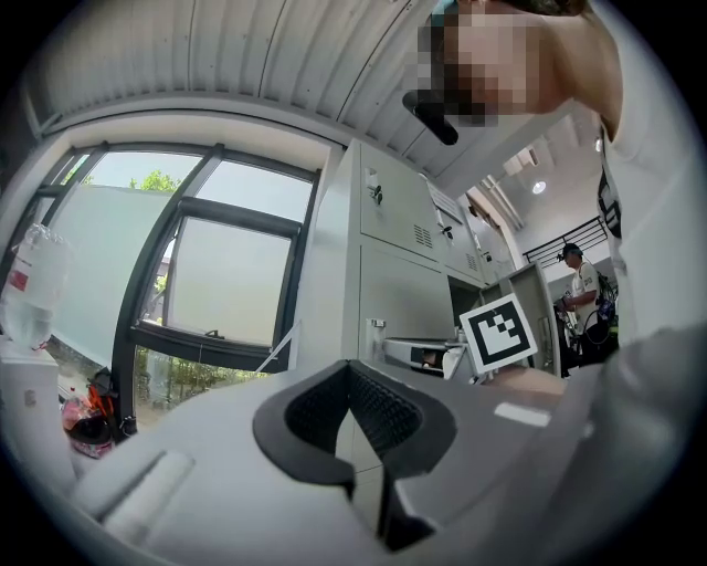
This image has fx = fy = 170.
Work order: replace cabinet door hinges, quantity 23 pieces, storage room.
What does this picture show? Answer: A fisheye view from a gripper shows a room with large windows, pale metal cabinets, and people, one close to the camera and another in the background.
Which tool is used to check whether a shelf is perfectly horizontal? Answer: A spirit level
Tell me the distance from the viewpoint to the lockers at x=398, y=287. Reply in plain English. Answer: About 34 centimetres from the camera.
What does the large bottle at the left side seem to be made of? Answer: It seems to be made of clear plastic.
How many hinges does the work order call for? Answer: 23 pieces
